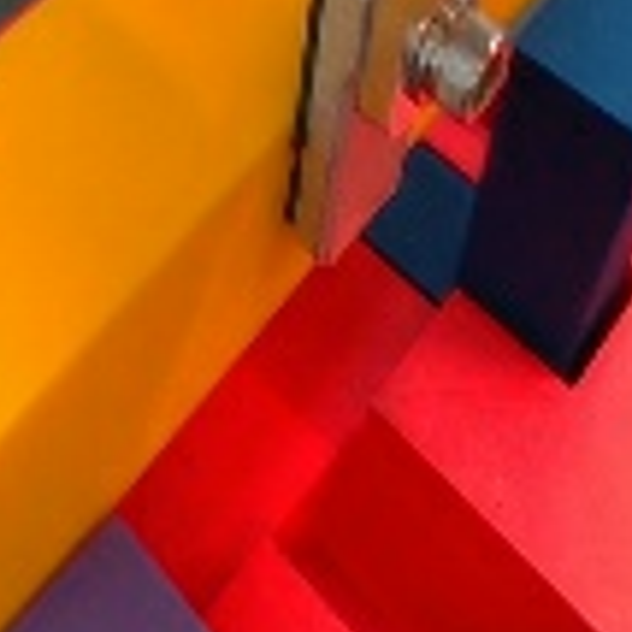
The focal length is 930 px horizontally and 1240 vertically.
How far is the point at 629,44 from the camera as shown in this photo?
18.8 cm

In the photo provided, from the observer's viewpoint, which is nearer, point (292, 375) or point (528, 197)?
point (528, 197)

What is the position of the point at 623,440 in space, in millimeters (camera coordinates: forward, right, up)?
(213, 66, -20)

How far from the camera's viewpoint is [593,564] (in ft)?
0.654

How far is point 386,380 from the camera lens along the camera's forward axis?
0.700 feet

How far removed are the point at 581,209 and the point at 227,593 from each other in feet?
0.300

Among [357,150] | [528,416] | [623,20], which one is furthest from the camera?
[528,416]

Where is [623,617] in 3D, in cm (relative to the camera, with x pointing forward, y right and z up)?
(19.4, 6.0, -4.5)

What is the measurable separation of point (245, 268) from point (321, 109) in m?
0.022

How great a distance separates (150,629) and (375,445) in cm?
9.7

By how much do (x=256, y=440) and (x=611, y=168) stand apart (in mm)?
87

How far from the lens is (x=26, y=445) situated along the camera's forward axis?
103 millimetres

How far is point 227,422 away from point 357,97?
11.1 centimetres

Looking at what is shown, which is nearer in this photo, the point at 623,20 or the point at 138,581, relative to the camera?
the point at 138,581

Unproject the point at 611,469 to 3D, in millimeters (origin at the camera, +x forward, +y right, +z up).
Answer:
(209, 62, -25)

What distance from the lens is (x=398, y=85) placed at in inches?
4.62

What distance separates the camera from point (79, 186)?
0.113m

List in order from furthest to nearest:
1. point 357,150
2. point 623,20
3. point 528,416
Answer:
point 528,416 → point 623,20 → point 357,150

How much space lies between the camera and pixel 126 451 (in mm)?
126

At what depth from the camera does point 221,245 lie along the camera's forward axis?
0.122 meters

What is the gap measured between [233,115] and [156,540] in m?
0.100

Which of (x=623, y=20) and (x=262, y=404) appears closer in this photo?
(x=623, y=20)

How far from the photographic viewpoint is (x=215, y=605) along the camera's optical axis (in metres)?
0.186
